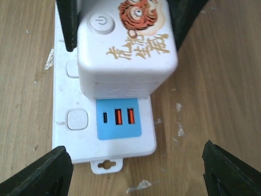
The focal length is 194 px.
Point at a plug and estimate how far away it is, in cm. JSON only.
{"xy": [126, 40], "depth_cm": 10.6}
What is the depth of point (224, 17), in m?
0.241
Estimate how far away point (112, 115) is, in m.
0.151
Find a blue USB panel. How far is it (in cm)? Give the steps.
Location: (118, 118)
Edges: (97, 120), (139, 117)
Span in pixels = √((139 - 97)² + (120 - 117)²) = 42 px
Physical span ≈ 3.3 cm
Depth = focal length × physical span / span in pixels = 194 × 3.3 / 42 = 15.2 cm
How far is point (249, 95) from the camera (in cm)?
21.2
